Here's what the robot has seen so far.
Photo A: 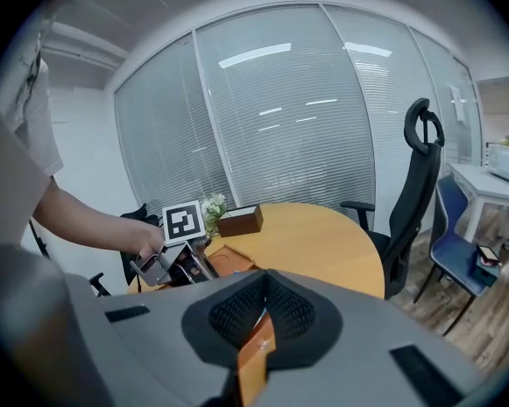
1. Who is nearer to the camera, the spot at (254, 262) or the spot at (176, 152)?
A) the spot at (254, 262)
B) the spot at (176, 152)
A
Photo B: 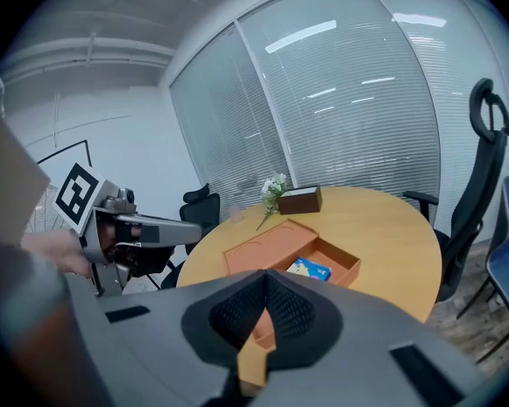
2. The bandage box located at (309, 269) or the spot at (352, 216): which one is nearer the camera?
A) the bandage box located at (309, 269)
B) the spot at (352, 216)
A
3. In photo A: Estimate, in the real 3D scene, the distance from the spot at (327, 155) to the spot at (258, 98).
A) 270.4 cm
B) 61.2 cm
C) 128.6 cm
B
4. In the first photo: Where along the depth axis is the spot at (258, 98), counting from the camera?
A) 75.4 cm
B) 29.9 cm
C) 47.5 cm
A
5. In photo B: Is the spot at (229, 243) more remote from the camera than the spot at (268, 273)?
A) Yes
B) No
A
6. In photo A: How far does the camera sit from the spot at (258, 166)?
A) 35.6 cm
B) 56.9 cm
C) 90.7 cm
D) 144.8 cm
C
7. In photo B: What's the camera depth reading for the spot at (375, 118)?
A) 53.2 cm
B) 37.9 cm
A
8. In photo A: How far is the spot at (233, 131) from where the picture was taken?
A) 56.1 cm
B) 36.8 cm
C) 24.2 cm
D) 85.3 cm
D
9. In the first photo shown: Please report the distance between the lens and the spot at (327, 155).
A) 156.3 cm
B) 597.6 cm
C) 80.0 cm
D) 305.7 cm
C
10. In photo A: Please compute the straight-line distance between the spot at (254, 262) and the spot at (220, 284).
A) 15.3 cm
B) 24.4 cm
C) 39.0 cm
B
